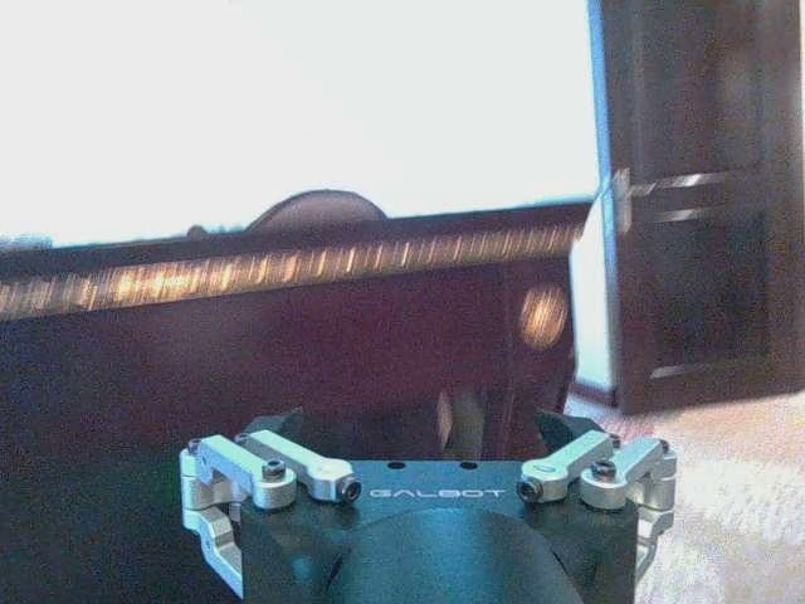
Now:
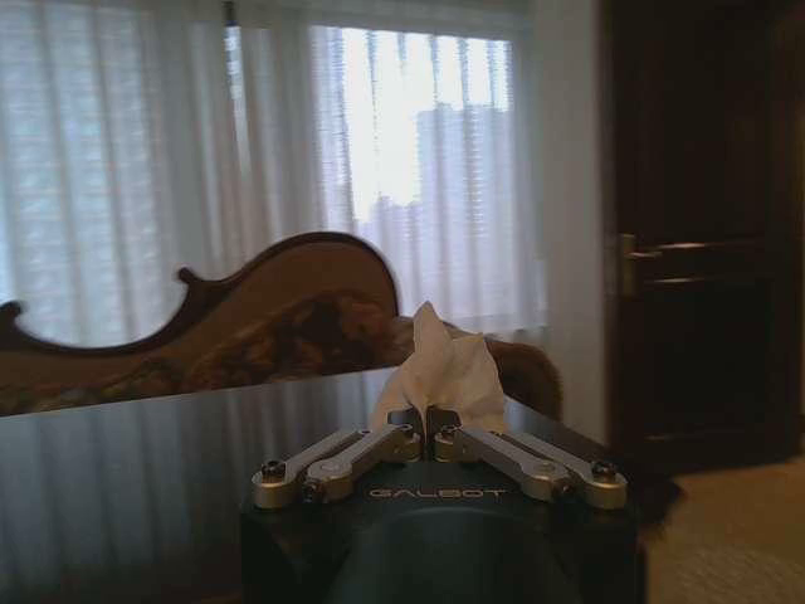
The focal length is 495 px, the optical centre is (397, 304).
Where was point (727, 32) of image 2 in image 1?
out of view
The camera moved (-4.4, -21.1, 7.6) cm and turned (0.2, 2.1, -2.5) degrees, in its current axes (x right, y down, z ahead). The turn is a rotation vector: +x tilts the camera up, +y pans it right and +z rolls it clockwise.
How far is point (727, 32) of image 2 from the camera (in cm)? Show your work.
Match in image 1: out of view, so can't triangulate
Depth by eye ≈ 185.6 cm
